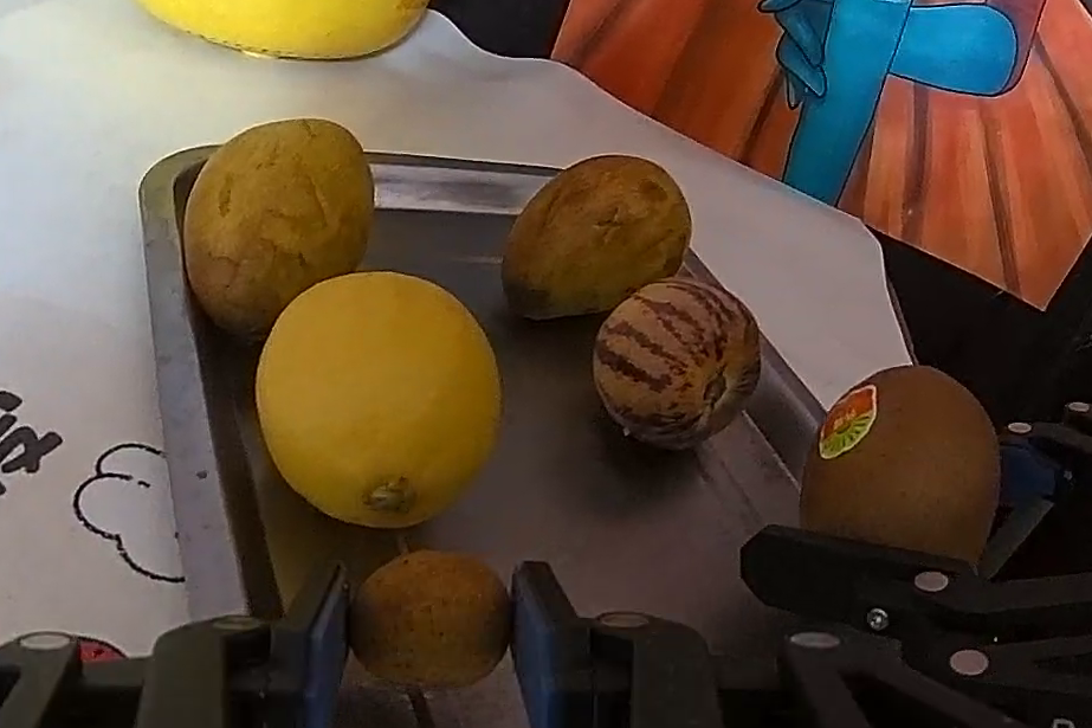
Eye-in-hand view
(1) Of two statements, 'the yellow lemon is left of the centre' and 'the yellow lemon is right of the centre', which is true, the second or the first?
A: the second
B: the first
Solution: B
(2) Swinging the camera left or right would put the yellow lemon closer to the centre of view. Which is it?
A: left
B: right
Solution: A
